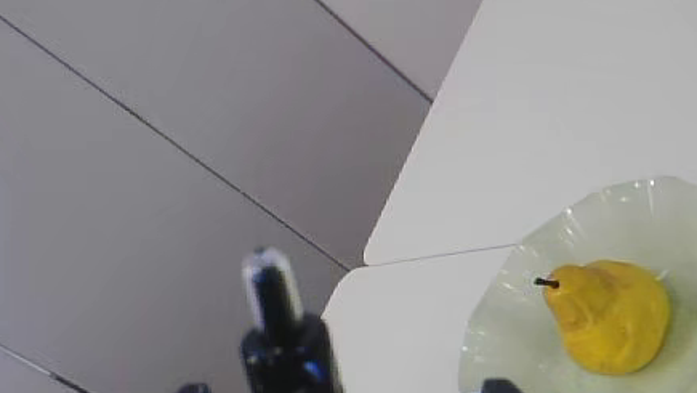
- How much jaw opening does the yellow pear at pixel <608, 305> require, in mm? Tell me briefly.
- 70 millimetres or so.
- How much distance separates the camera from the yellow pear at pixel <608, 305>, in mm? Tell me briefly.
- About 487 millimetres.
